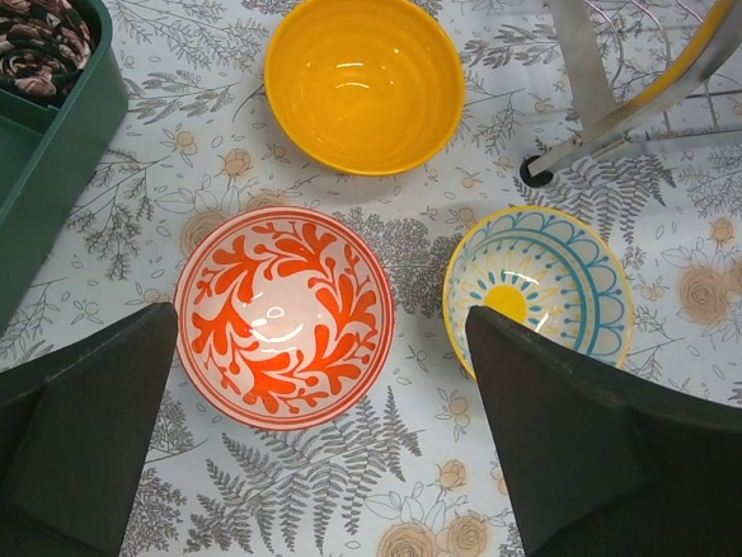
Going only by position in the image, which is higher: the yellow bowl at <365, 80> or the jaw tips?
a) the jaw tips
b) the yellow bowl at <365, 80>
b
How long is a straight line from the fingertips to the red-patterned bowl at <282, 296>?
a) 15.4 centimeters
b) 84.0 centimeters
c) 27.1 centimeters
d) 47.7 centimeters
a
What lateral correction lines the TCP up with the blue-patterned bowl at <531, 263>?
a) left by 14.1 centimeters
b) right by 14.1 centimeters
b
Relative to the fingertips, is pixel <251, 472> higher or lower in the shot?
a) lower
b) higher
a
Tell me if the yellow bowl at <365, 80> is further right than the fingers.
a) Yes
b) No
a
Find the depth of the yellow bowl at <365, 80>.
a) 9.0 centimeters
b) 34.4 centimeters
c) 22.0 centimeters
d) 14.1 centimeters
b
